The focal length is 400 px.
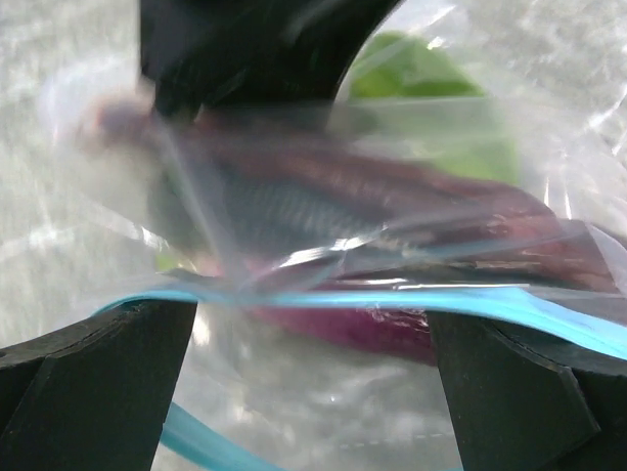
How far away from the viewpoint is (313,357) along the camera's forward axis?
20.1 cm

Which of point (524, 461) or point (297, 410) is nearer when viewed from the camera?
point (524, 461)

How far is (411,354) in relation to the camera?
19.3 cm

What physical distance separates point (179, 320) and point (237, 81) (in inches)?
3.25

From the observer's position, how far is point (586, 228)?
0.20 m

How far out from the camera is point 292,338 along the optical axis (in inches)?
8.06

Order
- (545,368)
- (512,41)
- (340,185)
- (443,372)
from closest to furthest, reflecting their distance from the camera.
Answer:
1. (545,368)
2. (443,372)
3. (340,185)
4. (512,41)

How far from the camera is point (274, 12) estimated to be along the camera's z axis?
0.10 metres

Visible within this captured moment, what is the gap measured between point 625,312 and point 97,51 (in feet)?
1.11

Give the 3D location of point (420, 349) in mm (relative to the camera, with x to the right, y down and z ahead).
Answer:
(51, 54, 190)

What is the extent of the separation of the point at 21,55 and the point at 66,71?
0.121 ft

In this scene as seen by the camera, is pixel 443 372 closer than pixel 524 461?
No

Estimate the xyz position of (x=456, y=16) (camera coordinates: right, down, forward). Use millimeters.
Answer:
(87, -132, 240)

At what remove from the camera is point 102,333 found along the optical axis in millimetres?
92

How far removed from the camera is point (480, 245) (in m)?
0.18

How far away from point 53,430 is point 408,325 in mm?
147

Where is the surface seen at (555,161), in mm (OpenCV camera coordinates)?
(130, -40, 211)

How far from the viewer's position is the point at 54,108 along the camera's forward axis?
0.26 metres

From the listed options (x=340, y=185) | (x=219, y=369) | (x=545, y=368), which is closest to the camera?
(x=545, y=368)

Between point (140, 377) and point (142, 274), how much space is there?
4.92 inches

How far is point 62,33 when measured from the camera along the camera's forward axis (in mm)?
271

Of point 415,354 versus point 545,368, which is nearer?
point 545,368

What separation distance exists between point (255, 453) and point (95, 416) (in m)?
0.13
